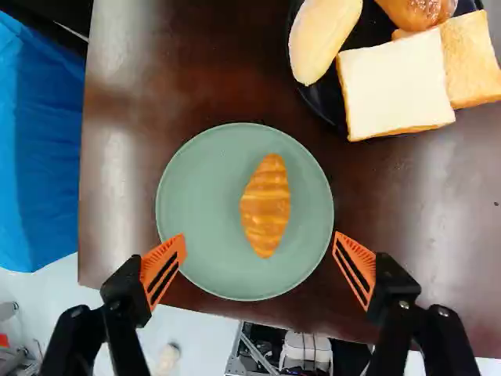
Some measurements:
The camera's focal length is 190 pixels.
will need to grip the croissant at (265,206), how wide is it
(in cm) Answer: 6.7
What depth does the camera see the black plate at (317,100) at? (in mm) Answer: 254
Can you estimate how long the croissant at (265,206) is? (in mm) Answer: 136
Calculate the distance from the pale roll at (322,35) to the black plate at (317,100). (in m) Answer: 0.070
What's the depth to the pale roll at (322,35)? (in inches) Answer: 7.9
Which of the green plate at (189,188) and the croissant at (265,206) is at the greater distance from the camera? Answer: green plate
